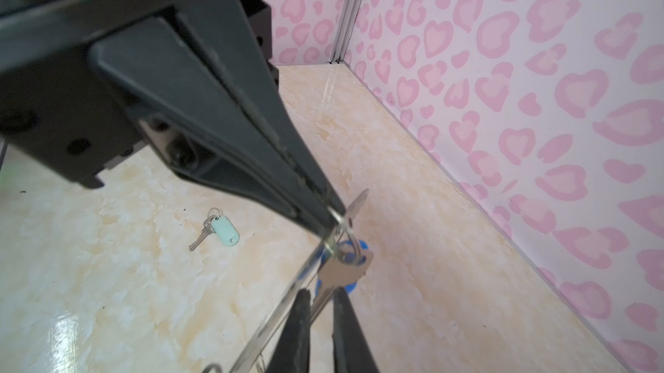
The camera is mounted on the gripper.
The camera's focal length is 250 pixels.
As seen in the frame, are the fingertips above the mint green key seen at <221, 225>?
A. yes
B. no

B.

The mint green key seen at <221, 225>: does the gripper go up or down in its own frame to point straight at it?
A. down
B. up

A.

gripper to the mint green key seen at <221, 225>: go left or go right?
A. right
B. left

B.

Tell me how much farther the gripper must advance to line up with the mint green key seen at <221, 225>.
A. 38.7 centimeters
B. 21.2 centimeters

B.

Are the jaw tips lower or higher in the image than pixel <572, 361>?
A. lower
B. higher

B.

